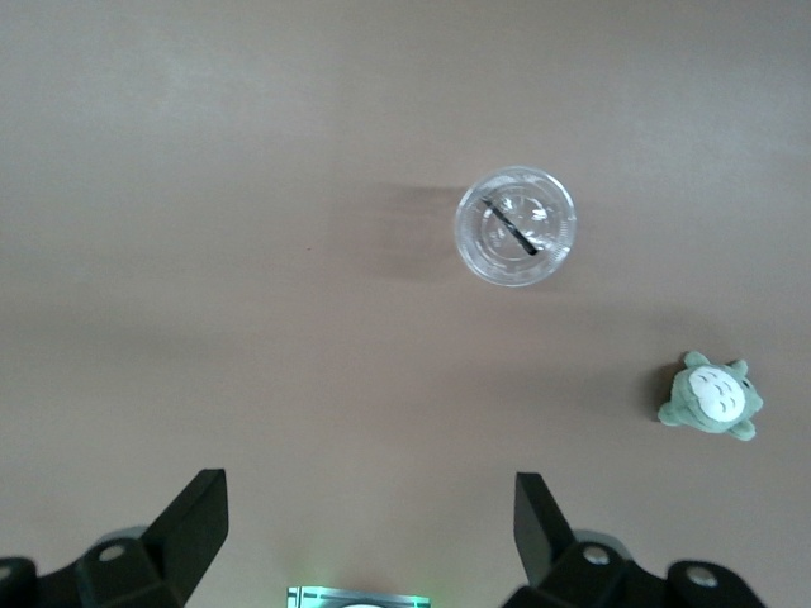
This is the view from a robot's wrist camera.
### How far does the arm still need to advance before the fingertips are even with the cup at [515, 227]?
25.5 centimetres ahead.

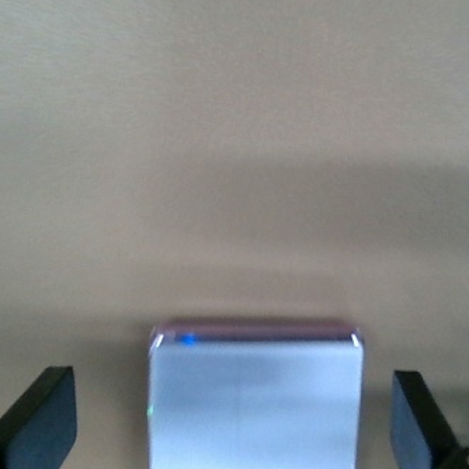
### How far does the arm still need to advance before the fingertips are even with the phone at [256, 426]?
2.7 centimetres ahead.

